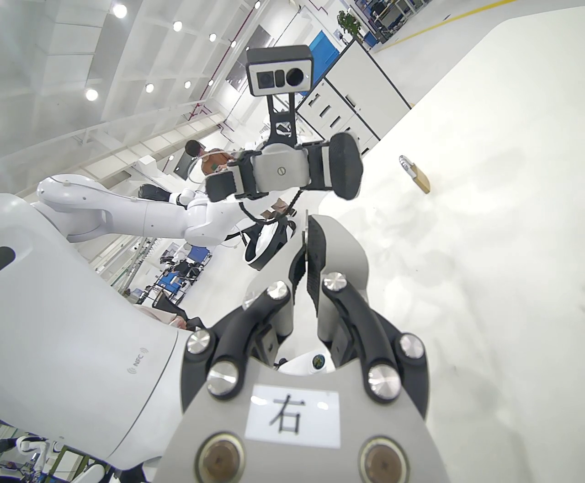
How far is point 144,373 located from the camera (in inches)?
12.38

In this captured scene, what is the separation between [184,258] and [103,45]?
377.0 cm

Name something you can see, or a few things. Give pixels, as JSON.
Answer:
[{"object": "key", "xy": [307, 237]}]

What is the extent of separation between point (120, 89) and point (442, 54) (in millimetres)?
5094

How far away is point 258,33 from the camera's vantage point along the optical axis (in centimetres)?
548.3

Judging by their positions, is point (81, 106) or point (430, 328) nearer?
point (430, 328)

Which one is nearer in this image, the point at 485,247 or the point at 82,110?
the point at 485,247

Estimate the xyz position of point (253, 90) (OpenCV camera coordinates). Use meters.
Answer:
(-0.043, -0.150, 0.222)

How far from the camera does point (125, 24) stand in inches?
105.43

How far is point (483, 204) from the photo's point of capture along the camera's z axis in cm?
23.4

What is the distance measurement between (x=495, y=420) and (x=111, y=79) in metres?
5.052

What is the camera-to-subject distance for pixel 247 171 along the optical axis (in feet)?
0.732

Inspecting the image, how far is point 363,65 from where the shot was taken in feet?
6.183

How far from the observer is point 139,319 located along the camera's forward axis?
1.184ft

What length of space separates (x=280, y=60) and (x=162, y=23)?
16.824 ft

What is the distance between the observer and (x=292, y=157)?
226 millimetres

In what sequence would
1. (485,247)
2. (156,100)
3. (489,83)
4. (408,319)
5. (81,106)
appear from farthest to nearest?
(156,100), (81,106), (489,83), (408,319), (485,247)

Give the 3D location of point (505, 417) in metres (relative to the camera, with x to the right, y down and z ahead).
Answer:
(0.142, 0.125, 0.129)
